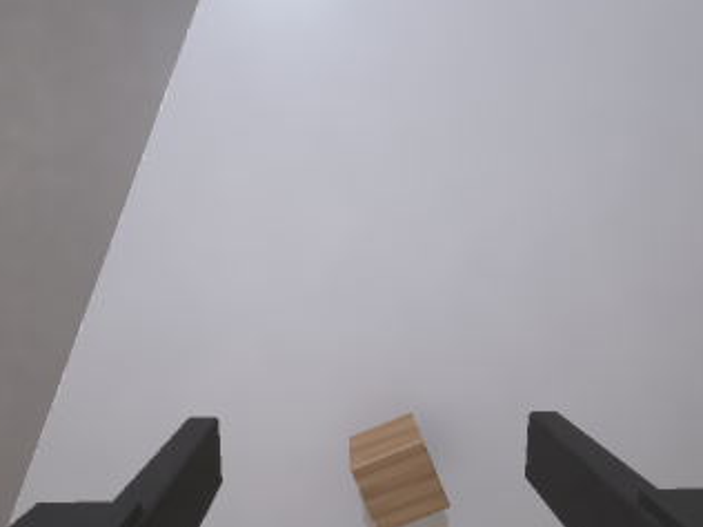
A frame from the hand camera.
1. distance from camera to the cube at (394, 474), in millimetres?
Approximately 218 mm.
2. Let me know whether the spot at (208, 414) is farther from the camera than 500 mm. Reply YES or NO.
NO.
3. Estimate depth: the spot at (170, 234). (in millimetres)
Approximately 258 mm.
4. Camera-to-spot at (54, 245) range, in millimetres?
Approximately 927 mm.
5. depth of the spot at (597, 150)
(in millimetres)
Approximately 260 mm.
6. The cube at (394, 474) to the spot at (597, 150), how far, in millimetres?
Approximately 221 mm.
7. Range to the spot at (606, 190), in millimetres?
Approximately 261 mm.
